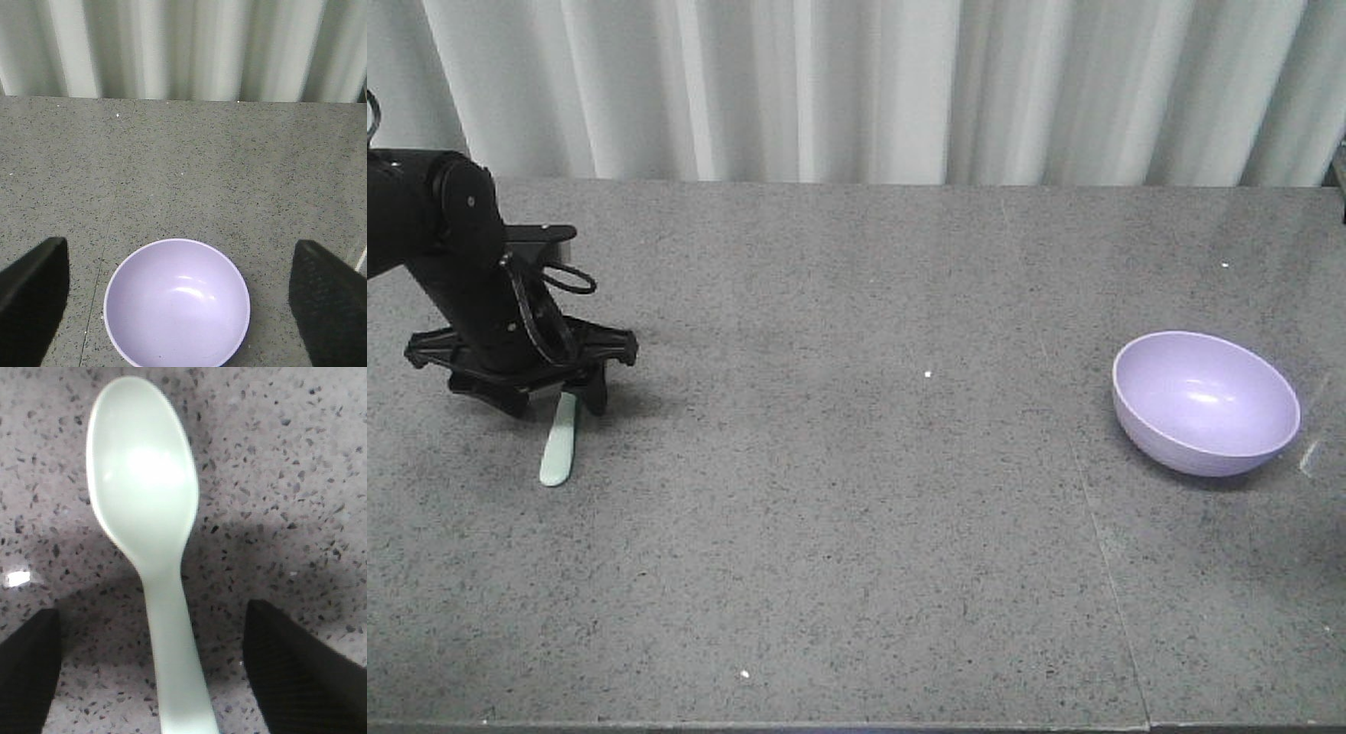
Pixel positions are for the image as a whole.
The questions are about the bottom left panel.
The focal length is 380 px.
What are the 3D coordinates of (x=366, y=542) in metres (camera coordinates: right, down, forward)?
(0.063, -0.003, 0.139)

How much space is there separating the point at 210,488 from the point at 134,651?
62 millimetres

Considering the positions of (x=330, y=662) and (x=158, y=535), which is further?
(x=158, y=535)

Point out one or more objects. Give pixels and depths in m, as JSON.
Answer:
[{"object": "spoon", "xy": [144, 505], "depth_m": 0.116}]

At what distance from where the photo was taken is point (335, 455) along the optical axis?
0.13 metres

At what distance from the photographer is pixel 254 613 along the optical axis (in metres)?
0.11

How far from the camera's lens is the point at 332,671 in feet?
0.28

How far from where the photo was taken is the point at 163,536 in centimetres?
11.9

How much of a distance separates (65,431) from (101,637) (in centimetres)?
7.0

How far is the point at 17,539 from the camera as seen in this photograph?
122 millimetres

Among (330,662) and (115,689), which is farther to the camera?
(115,689)

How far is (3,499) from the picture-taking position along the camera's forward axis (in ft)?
0.39

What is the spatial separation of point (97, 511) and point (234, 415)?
0.05m

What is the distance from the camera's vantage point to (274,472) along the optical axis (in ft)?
0.43

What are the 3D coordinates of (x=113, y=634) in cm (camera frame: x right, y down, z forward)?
(-2.4, 2.9, 13.2)

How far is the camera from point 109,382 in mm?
117

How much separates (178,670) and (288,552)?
0.06 metres
